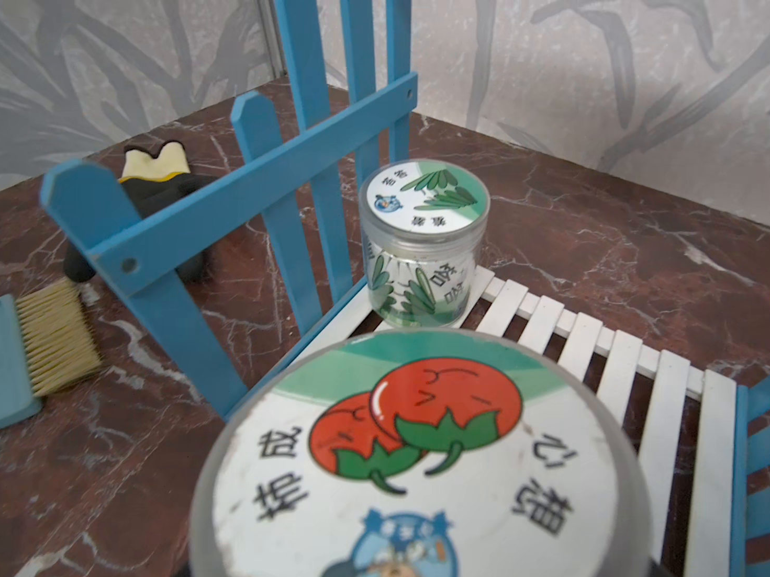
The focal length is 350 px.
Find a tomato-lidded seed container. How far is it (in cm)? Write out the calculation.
Pixel: (421, 485)
Endpoints: (199, 478), (642, 478)
Size in the image = 642 - 199 = 443 px
True size ≈ 8.2 cm
Depth = focal length · true size / size in the image = 350 · 8.2 / 443 = 6.5 cm
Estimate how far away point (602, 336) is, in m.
0.275
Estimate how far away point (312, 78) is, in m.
0.176
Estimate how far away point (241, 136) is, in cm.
15.7
